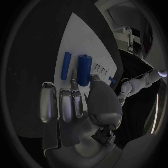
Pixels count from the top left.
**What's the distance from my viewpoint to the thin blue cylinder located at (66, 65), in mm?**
About 93 millimetres from the camera.

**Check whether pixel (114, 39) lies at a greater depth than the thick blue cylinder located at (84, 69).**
yes

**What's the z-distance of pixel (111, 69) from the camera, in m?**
Pixel (111, 69) sits about 0.254 metres away.

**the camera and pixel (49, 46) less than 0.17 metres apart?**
yes

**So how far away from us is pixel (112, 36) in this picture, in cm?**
Its depth is about 14.6 centimetres.

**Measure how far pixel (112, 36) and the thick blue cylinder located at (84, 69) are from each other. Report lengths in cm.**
Around 19.7 centimetres, point to point.

